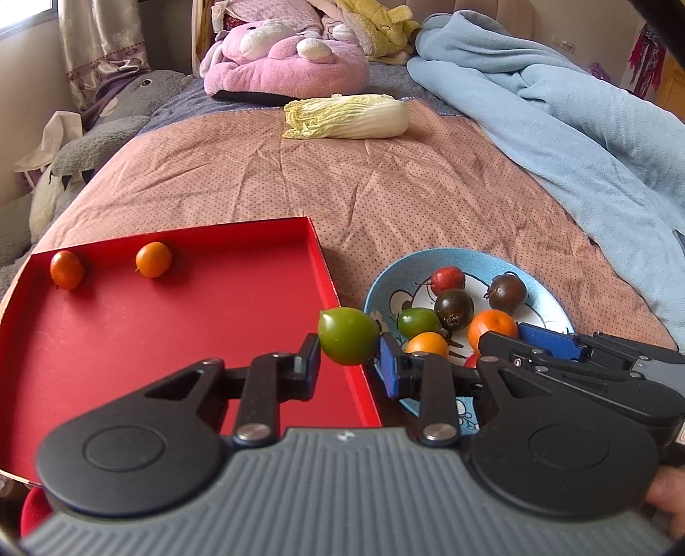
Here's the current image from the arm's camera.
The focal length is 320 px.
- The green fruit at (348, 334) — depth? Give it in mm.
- 144 millimetres
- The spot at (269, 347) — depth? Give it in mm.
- 238 millimetres
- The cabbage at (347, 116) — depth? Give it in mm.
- 473 millimetres
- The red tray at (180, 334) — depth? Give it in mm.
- 233 millimetres
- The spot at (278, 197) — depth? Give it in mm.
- 377 millimetres
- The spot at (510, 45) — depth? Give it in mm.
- 577 millimetres
